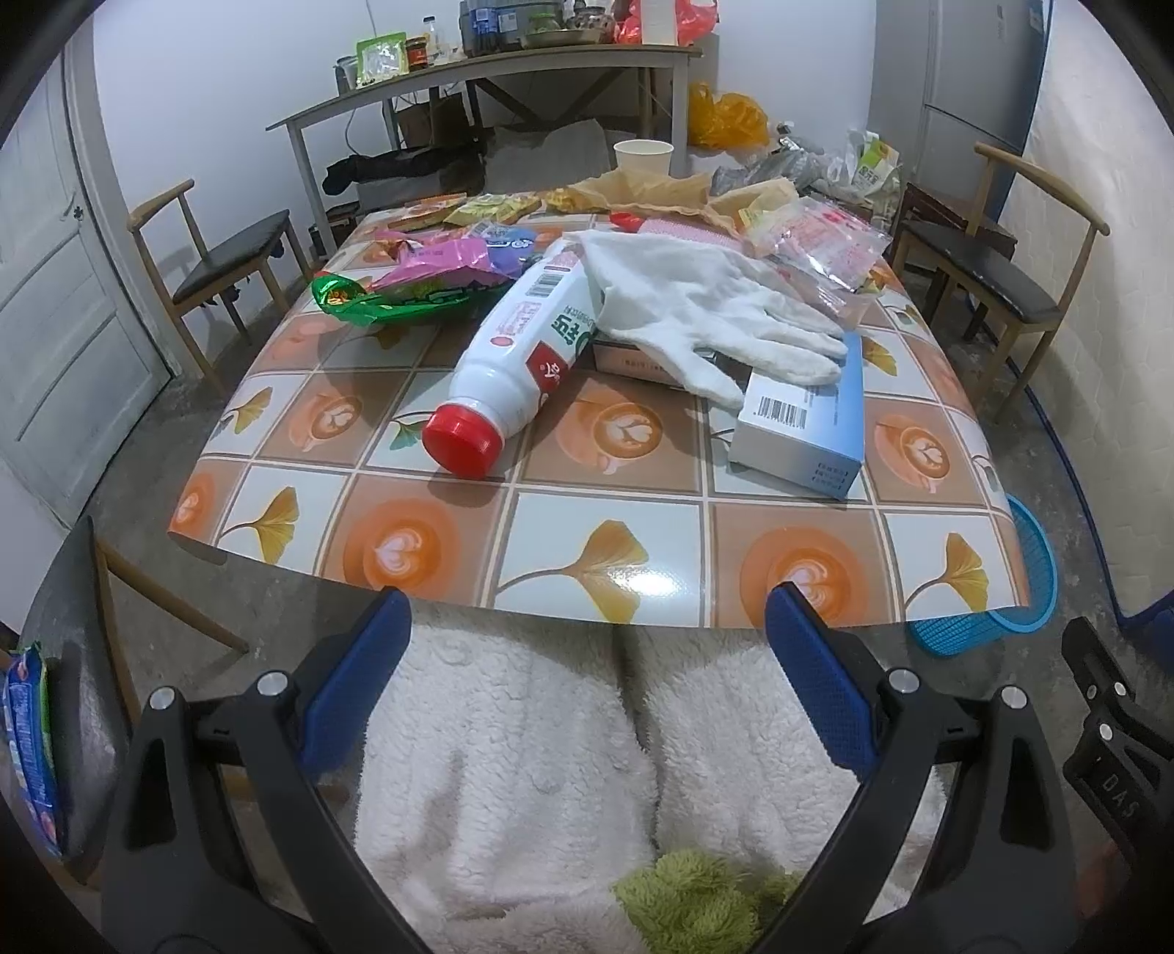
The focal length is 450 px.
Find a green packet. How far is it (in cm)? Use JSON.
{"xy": [332, 286], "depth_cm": 31.4}
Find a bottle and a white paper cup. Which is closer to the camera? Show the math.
Bottle: at (527, 343), depth ≈ 23.2 cm
White paper cup: at (633, 153), depth ≈ 44.2 cm
Depths: 23.2 < 44.2
Closer: bottle
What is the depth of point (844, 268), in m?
0.251
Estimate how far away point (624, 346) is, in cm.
27.1
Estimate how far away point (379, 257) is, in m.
0.465
